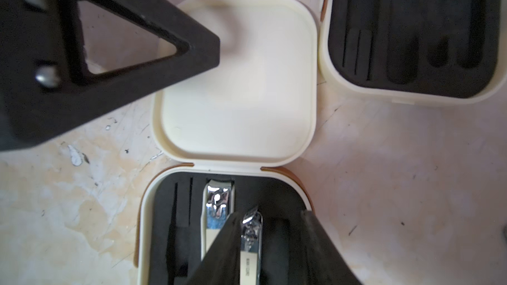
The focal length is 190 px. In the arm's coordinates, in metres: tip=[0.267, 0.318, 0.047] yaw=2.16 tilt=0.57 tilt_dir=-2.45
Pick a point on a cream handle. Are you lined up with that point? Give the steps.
Cream handle: pixel (249, 272)
Where the gripper would land: (270, 213)
Error right in the image ≈ -0.013 m
Error up in the image ≈ -0.031 m
Image right, in the arm's axes = (cos(yaw), sin(yaw)) = (cos(2.16), sin(2.16)) = (-0.556, 0.831)
Image up, in the arm's axes = (-sin(yaw), cos(yaw)) = (-0.831, -0.556)
Move = error right × image right + error up × image up = -0.013 × (-0.556, 0.831) + (-0.031) × (-0.831, -0.556) = (0.033, 0.006) m
New position = tip + move = (0.267, 0.318) + (0.033, 0.006) = (0.300, 0.324) m
Length of the move = √(0.033² + 0.006²) = 0.034 m
Lined up (within 0.02 m)? 0.034 ≥ 0.02, so no
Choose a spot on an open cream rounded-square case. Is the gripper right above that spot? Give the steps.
Open cream rounded-square case: pixel (145, 218)
Where the gripper would land: (270, 213)
Error right in the image ≈ -0.081 m
Error up in the image ≈ -0.005 m
Image right, in the arm's axes = (cos(yaw), sin(yaw)) = (cos(2.16), sin(2.16)) = (-0.556, 0.831)
Image up, in the arm's axes = (-sin(yaw), cos(yaw)) = (-0.831, -0.556)
Move = error right × image right + error up × image up = -0.081 × (-0.556, 0.831) + (-0.005) × (-0.831, -0.556) = (0.049, -0.065) m
New position = tip + move = (0.267, 0.318) + (0.049, -0.065) = (0.316, 0.253) m
Length of the move = √(0.049² + (-0.065)²) = 0.081 m
Lined up (within 0.02 m)? 0.081 ≥ 0.02, so no
